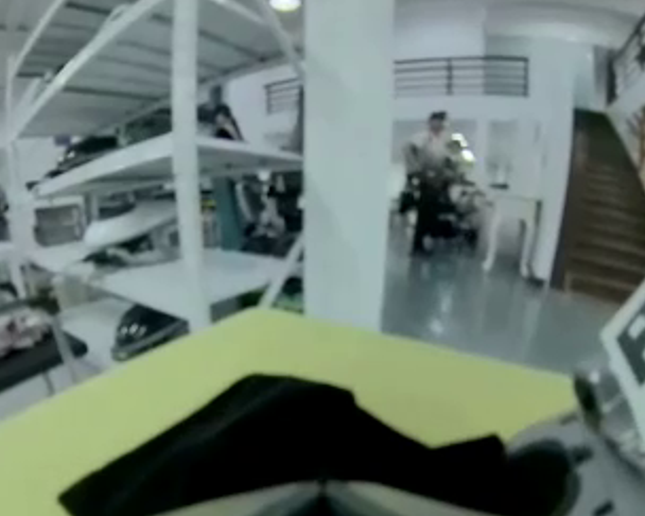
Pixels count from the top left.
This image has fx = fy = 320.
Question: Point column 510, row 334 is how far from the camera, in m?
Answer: 1.520m.

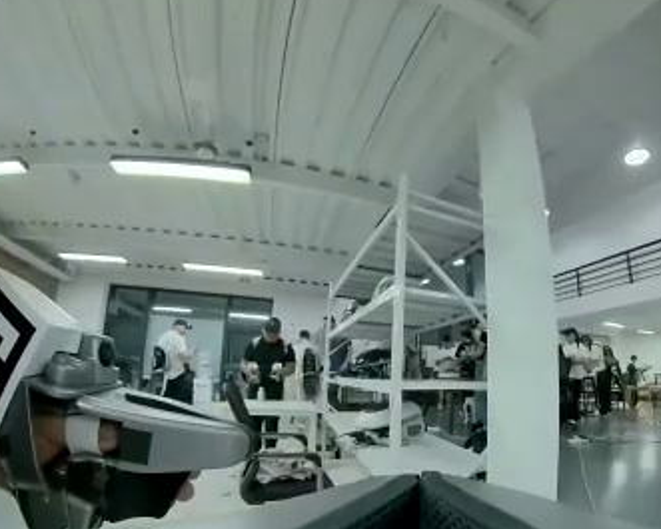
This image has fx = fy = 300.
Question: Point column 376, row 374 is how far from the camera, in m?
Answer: 2.192m.

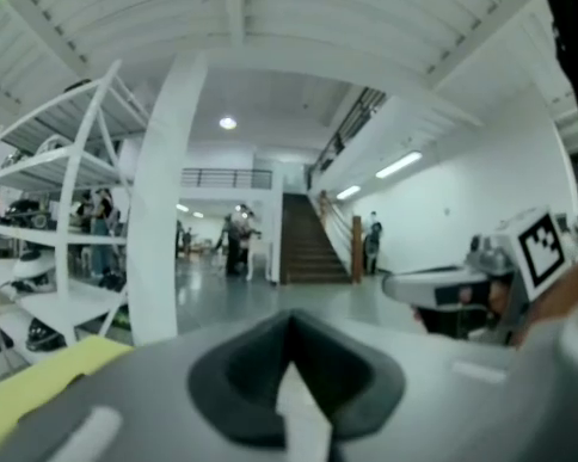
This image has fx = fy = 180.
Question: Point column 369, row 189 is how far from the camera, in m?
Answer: 4.934m.

